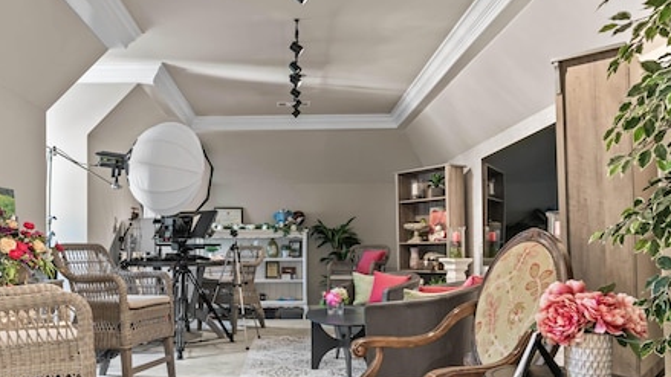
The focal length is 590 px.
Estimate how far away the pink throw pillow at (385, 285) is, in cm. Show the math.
Edge pixels: (372, 278), (410, 278)
Actual span ≈ 30.3 cm
Apparent span = 410 − 372 = 38 px
Depth = focal length × actual span ÷ apparent span = 590 × 30.3 ÷ 38 = 470.4 cm
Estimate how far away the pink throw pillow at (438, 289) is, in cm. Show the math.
Edge pixels: (418, 289), (457, 289)
Actual span ≈ 27.0 cm
Apparent span = 457 − 418 = 39 px
Depth = focal length × actual span ÷ apparent span = 590 × 27.0 ÷ 39 = 408.5 cm
